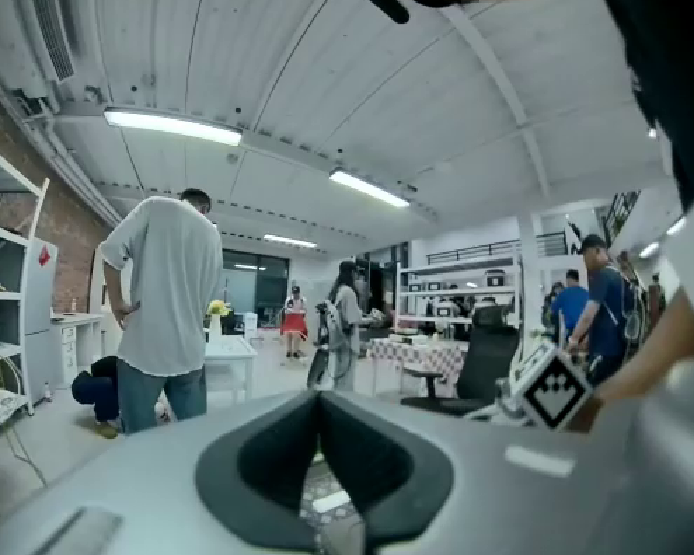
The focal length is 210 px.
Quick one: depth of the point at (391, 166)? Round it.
251 cm
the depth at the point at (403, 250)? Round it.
592 cm
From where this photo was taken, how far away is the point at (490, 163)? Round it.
225 cm
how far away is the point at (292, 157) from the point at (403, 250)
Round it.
444 cm
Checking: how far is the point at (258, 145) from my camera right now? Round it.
182 cm
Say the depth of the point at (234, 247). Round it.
438 cm
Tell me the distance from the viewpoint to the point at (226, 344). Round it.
141 cm
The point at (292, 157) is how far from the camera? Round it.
205 cm
